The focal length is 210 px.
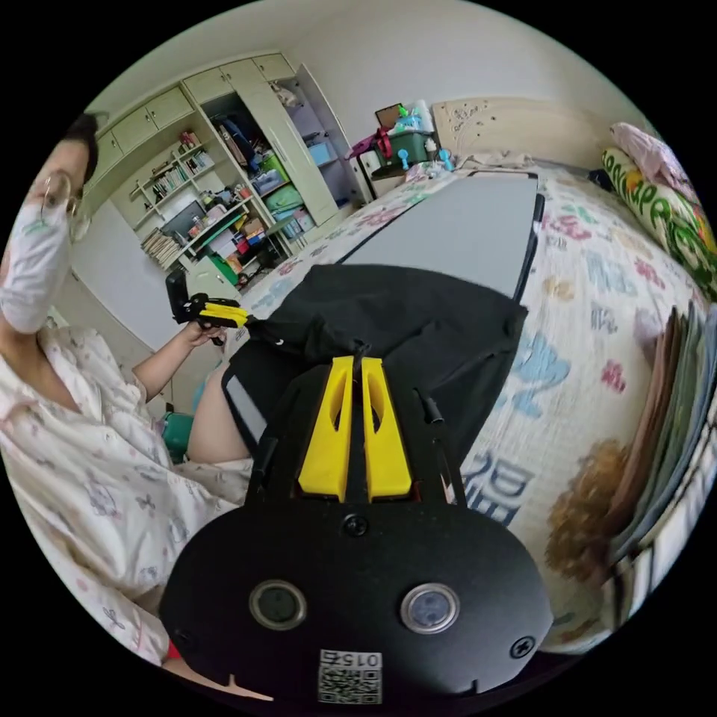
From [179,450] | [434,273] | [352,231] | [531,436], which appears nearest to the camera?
[531,436]

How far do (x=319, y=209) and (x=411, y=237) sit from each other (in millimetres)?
2776

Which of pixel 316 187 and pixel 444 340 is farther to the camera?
pixel 316 187

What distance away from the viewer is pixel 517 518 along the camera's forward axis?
157mm

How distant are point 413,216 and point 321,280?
478 mm

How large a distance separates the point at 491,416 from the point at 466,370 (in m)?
0.074

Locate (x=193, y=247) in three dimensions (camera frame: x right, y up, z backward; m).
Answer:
(-1.948, 1.403, -1.862)

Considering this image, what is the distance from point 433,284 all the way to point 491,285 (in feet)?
0.386

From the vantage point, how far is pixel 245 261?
259.4 cm

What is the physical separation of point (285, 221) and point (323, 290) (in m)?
2.162

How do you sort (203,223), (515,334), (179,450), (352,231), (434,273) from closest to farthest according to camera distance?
(515,334), (434,273), (352,231), (179,450), (203,223)

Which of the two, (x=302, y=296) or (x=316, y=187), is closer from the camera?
(x=302, y=296)

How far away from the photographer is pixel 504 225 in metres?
0.447

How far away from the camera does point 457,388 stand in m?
0.272

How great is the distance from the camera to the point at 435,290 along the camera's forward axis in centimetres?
38.7

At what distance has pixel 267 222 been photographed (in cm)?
222.0

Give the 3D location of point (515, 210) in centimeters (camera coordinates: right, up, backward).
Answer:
(54.5, 52.4, -47.9)

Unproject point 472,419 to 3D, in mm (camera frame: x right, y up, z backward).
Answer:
(153, -72, -248)

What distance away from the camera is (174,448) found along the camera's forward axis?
1.096m

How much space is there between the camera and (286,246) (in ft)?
8.077

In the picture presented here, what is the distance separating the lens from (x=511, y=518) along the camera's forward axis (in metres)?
0.161

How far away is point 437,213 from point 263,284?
0.785 meters

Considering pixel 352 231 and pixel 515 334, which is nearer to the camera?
pixel 515 334
